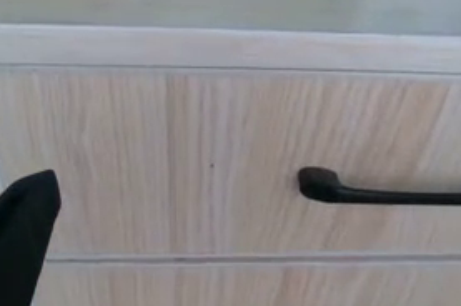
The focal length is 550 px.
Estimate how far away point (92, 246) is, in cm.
31.8
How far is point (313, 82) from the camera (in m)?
0.251
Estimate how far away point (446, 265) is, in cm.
35.3
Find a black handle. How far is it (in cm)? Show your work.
Location: (391, 195)
Opposite edges: (297, 180), (453, 206)
Span in the image = sqrt((453 - 297)^2 + (206 - 180)^2) = 158 px
Actual span ≈ 8.7 cm
Distance = focal length * actual span / span in the image = 550 * 8.7 / 158 = 30.3 cm
